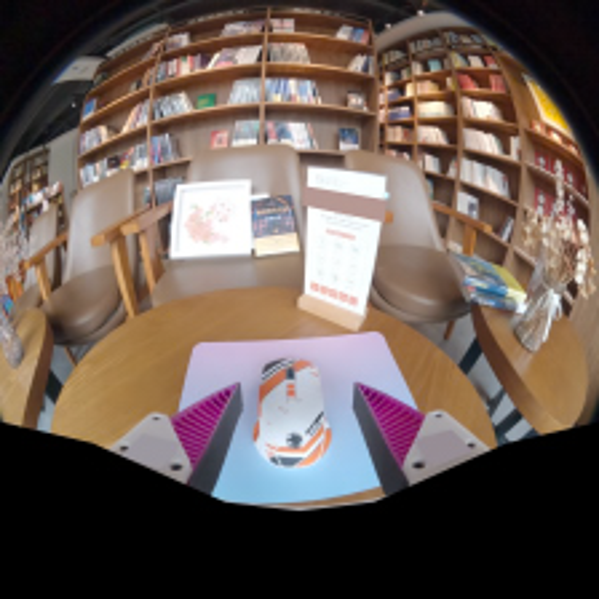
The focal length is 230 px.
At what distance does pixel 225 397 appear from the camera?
0.131 meters

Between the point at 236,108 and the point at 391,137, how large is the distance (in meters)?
2.466

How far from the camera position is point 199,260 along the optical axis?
73.1 cm

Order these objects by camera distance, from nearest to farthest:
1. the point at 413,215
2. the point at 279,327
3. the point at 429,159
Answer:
the point at 279,327 < the point at 413,215 < the point at 429,159

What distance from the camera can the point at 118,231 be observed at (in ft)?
1.647

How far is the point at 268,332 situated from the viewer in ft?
1.056

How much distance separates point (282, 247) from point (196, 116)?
144.4cm

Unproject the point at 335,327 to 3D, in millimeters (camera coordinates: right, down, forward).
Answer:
(52, 42, 334)

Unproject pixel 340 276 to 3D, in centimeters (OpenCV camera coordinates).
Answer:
(5.7, -3.0, 32.1)

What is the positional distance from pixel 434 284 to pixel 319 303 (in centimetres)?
49.2

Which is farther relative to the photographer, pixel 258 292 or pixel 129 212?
pixel 129 212

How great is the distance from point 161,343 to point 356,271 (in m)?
0.292

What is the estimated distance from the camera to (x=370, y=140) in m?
1.514

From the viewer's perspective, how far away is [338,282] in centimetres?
32.8

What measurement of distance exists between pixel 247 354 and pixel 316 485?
7.08 inches

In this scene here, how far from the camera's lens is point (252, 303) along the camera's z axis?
0.378m

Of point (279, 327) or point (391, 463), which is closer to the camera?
point (391, 463)

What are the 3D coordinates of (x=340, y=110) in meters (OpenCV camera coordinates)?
(0.313, -1.427, 1.323)

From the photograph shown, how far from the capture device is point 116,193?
2.215ft

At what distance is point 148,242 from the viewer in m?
0.595

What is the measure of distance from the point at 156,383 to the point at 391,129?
373.0cm

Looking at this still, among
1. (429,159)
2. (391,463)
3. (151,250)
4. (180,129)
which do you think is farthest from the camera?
(429,159)

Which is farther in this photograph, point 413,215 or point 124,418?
point 413,215
